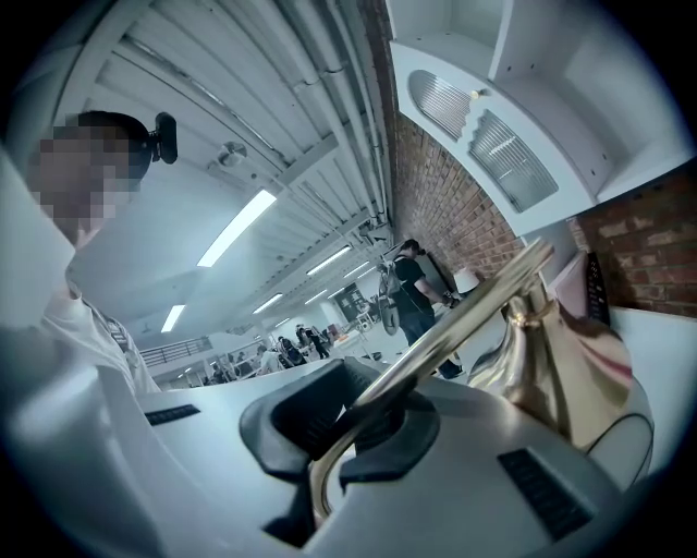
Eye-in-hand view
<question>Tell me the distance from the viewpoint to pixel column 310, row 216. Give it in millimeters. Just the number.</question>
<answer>2589</answer>
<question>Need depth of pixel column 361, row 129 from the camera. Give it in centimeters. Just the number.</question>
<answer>109.9</answer>
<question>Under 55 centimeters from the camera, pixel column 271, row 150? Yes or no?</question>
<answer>no</answer>
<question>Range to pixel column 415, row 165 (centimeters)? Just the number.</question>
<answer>124.9</answer>
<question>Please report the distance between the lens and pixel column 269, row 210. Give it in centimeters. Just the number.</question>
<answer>198.2</answer>
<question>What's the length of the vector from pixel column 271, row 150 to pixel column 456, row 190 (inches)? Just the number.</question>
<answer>64.6</answer>
